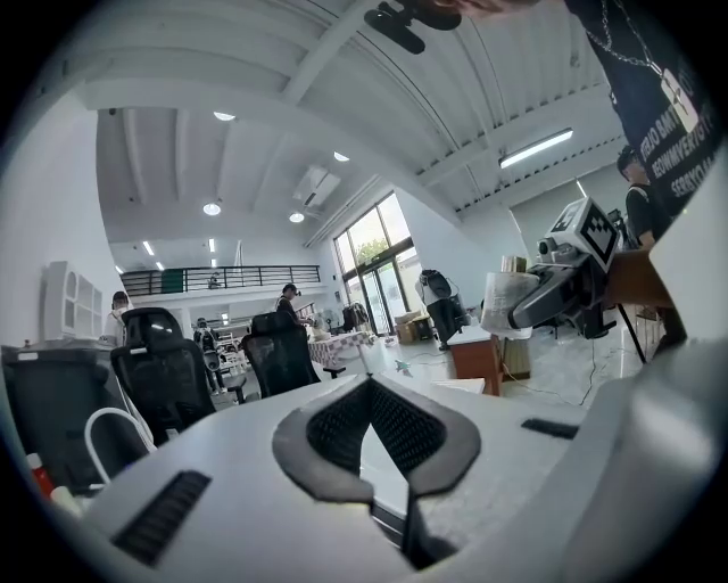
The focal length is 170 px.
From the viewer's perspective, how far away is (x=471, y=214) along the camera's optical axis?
3.52m

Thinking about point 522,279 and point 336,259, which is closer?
point 522,279

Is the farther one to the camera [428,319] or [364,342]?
[428,319]

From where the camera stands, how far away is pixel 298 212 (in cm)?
603.6

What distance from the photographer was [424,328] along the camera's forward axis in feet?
13.73

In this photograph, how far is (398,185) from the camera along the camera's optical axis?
1985 mm

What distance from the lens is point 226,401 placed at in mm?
2396

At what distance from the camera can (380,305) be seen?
6075 millimetres

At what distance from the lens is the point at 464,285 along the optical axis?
12.562ft

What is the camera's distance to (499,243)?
320.5cm

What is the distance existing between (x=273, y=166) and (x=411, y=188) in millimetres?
4700

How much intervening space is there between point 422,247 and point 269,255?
583.2cm

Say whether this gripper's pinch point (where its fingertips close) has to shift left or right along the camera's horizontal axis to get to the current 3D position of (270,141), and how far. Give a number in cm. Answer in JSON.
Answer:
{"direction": "left", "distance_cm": 264.2}

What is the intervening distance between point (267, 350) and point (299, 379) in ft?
1.13

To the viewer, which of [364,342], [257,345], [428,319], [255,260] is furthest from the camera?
[255,260]

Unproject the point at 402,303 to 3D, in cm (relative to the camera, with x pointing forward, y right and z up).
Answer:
(550.4, 119.6, -42.7)

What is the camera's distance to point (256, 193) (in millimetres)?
5204

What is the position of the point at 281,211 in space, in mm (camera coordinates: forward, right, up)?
(6374, -3478, 3293)

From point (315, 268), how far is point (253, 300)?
118.83 inches

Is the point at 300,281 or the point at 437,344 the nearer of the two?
the point at 437,344

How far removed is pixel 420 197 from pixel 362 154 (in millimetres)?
1300

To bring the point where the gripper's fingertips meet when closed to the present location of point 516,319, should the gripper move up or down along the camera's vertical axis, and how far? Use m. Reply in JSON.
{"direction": "up", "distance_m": 0.022}

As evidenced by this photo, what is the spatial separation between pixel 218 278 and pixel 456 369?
739.1 centimetres

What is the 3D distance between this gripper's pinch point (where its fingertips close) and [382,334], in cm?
618.5

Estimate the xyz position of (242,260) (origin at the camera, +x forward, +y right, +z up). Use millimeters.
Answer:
(5739, -4690, 1158)

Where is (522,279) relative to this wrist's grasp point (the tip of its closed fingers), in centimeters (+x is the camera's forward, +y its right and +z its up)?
(5.0, 17.6, 6.6)

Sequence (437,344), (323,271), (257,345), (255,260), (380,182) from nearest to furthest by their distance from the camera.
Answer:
(257,345)
(437,344)
(380,182)
(255,260)
(323,271)
